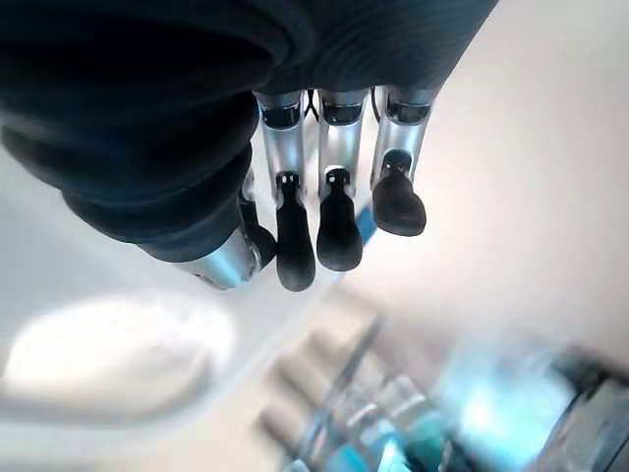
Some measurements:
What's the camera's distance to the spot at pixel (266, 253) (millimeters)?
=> approximately 120 millimeters
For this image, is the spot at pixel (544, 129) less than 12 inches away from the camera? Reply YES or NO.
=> NO
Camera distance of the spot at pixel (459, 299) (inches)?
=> approximately 40.2 inches
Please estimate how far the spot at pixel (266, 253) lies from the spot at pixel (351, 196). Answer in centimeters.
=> approximately 4.4 centimeters
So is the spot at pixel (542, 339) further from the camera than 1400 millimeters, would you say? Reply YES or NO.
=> NO
